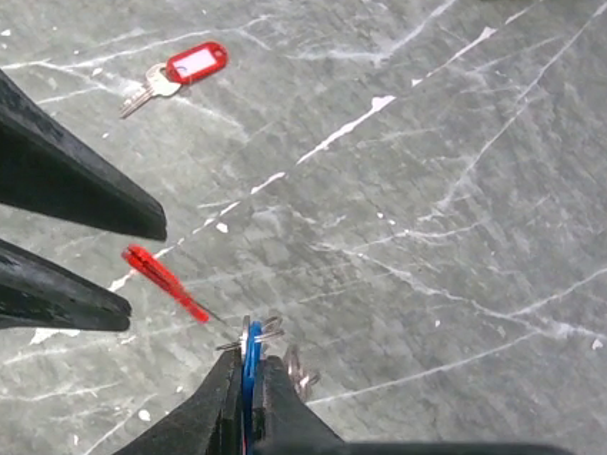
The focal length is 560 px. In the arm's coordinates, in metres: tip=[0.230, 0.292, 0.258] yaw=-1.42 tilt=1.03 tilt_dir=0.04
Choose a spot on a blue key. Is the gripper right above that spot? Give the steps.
Blue key: at (253, 348)
Where the gripper would land: (210, 367)
Error right in the image ≈ -0.004 m
Error up in the image ≈ 0.003 m
Image right, in the arm's axes = (cos(yaw), sin(yaw)) = (cos(-1.42), sin(-1.42)) = (0.150, -0.989)
Image up, in the arm's axes = (-sin(yaw), cos(yaw)) = (0.989, 0.150)
Move = error right · image right + error up · image up = -0.004 · (0.150, -0.989) + 0.003 · (0.989, 0.150) = (0.002, 0.004) m
Goal = tip + move = (0.230, 0.292) + (0.002, 0.004) = (0.232, 0.296) m
Distance to move = √(0.002² + 0.004²) = 0.004 m
Lined up (within 0.02 m)? 0.004 < 0.02, so yes
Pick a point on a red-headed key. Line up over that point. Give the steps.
Red-headed key: at (177, 73)
Where the gripper would land: (210, 367)
Error right in the image ≈ -0.028 m
Error up in the image ≈ 0.214 m
Image right, in the arm's axes = (cos(yaw), sin(yaw)) = (cos(-1.42), sin(-1.42)) = (0.150, -0.989)
Image up, in the arm's axes = (-sin(yaw), cos(yaw)) = (0.989, 0.150)
Move = error right · image right + error up · image up = -0.028 · (0.150, -0.989) + 0.214 · (0.989, 0.150) = (0.207, 0.060) m
Goal = tip + move = (0.230, 0.292) + (0.207, 0.060) = (0.437, 0.352) m
Distance to move = √(0.207² + 0.060²) = 0.216 m
Lined up already (within 0.02 m)? 0.216 ≥ 0.02, so no
